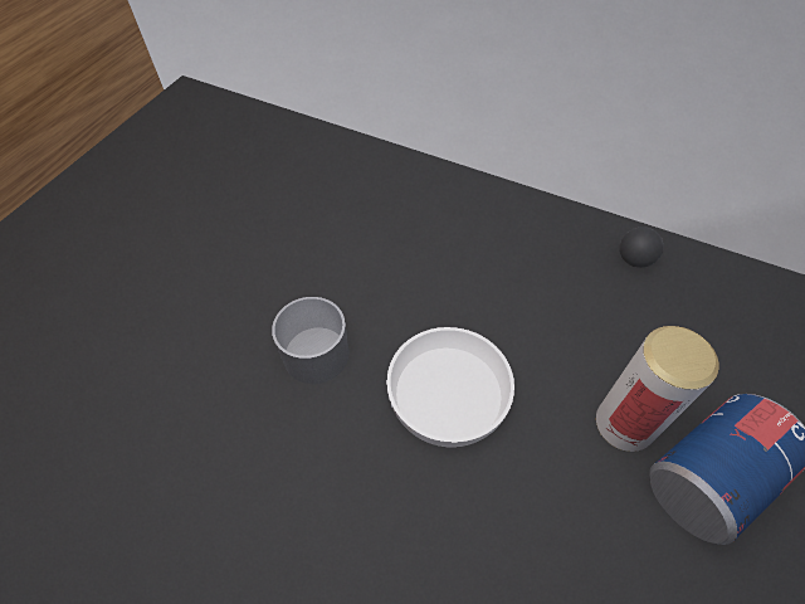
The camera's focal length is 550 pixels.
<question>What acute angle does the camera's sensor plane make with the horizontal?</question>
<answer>~35°.</answer>
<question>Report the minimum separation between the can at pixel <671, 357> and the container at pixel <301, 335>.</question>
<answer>~0.242 m.</answer>
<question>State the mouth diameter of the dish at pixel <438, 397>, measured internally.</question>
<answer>~0.110 m.</answer>
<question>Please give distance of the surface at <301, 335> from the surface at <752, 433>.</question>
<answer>~0.408 m.</answer>
